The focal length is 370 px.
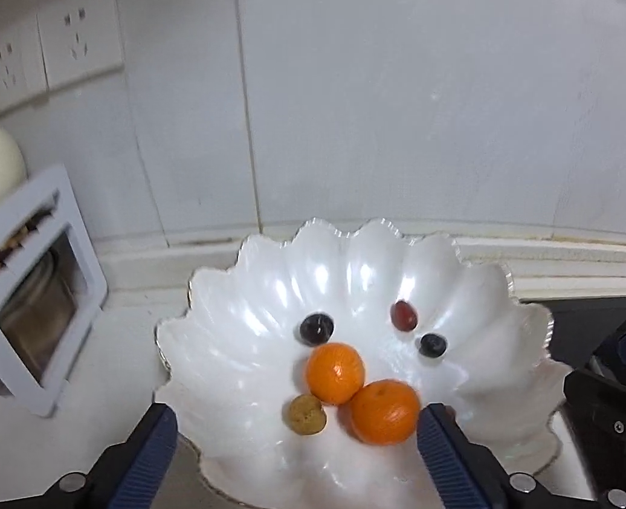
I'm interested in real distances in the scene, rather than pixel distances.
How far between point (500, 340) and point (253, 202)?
260 millimetres

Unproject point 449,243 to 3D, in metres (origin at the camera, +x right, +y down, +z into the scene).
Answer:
(0.126, -0.012, 0.329)

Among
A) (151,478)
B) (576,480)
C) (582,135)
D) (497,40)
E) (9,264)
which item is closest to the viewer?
(151,478)

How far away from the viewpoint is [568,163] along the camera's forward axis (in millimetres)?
335

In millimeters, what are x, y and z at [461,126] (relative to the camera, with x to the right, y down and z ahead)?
(141, -126, 322)

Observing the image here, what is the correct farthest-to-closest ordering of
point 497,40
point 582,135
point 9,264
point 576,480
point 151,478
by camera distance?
point 582,135
point 497,40
point 9,264
point 576,480
point 151,478

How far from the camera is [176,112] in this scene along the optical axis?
0.309 m

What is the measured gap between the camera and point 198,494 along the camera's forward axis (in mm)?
200

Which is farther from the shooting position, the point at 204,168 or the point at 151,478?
the point at 204,168

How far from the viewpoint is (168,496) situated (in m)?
0.197

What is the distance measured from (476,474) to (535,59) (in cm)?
36.7

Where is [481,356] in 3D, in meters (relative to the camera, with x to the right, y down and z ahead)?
(0.140, 0.079, 0.275)

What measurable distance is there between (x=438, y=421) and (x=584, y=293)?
1.326ft

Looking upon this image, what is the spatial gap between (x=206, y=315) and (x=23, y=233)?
0.185 meters

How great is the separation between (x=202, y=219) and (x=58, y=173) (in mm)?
158

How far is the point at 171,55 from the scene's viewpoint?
27.9 centimetres

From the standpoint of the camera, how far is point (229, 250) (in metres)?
0.375

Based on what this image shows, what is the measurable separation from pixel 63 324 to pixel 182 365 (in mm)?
176

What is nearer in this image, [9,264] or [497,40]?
[9,264]

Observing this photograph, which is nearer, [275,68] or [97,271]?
[275,68]

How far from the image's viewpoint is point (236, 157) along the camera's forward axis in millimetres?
337

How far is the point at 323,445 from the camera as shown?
22.6 cm

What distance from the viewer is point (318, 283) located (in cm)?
34.1
